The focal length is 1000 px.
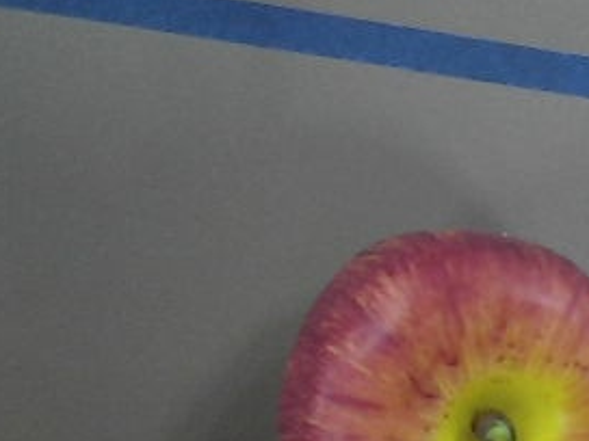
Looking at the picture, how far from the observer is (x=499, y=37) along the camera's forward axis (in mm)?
223

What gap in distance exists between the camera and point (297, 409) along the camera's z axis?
0.550 ft

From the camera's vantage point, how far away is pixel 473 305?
160mm

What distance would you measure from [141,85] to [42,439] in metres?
0.079

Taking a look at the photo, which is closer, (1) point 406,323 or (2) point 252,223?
(1) point 406,323

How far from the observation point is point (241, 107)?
0.735 ft

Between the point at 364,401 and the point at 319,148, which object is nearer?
the point at 364,401

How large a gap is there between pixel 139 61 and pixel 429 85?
0.063 m

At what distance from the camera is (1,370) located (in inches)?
8.76

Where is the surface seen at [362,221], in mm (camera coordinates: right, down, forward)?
(15, 0, 222)

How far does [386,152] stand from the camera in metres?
0.222

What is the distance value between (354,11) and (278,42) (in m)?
0.018

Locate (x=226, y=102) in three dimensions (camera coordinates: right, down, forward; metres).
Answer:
(-0.015, -0.026, 0.224)

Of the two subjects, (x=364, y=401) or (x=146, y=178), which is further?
(x=146, y=178)

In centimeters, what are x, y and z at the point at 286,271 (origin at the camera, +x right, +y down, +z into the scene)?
(-0.2, 1.1, 22.1)

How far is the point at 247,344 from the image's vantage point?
22.1 cm

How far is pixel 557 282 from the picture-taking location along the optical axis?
0.163 meters

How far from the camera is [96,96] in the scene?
0.225 meters

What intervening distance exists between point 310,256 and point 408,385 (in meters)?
0.066

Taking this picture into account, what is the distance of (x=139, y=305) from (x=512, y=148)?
0.290 ft
